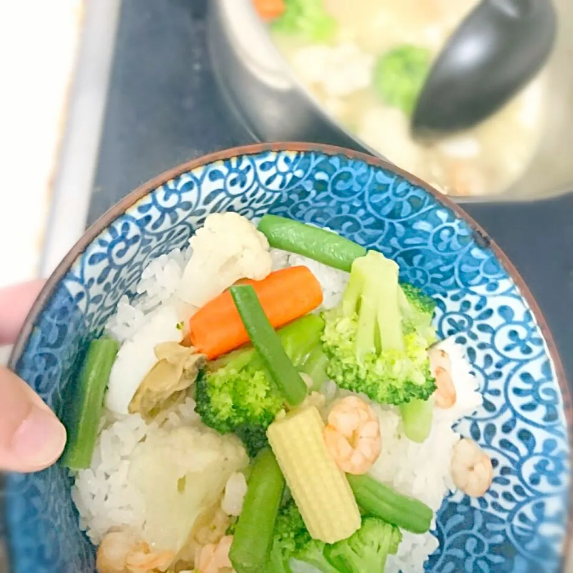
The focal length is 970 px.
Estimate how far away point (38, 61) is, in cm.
33.1
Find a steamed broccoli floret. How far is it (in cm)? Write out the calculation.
Position in the image: (380, 335)
Endpoints: (367, 253), (391, 403)
Size in the image = √((391 - 367)² + (403 - 253)²) = 152 px
True size ≈ 4.1 cm
Depth = focal length · true size / size in the image = 970 · 4.1 / 152 = 26.2 cm
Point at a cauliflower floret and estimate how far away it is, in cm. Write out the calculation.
Position in the image: (182, 480)
Endpoints: (144, 540), (212, 430)
Size in the image = √((212 - 144)² + (540 - 430)²) = 129 px
True size ≈ 3.4 cm
Depth = focal length · true size / size in the image = 970 · 3.4 / 129 = 25.6 cm
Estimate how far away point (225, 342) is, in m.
0.256
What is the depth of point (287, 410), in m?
0.256
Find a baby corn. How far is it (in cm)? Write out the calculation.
Position in the image: (314, 476)
Endpoints: (287, 414), (342, 539)
Size in the image = √((342 - 287)² + (539 - 414)²) = 137 px
True size ≈ 3.5 cm
Depth = focal length · true size / size in the image = 970 · 3.5 / 137 = 24.8 cm
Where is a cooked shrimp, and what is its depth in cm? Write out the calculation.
Position in the image: (353, 435)
Endpoints: (348, 396), (358, 474)
Size in the image = √((358 - 348)² + (474 - 396)²) = 79 px
True size ≈ 2.0 cm
Depth = focal length · true size / size in the image = 970 · 2.0 / 79 = 24.6 cm
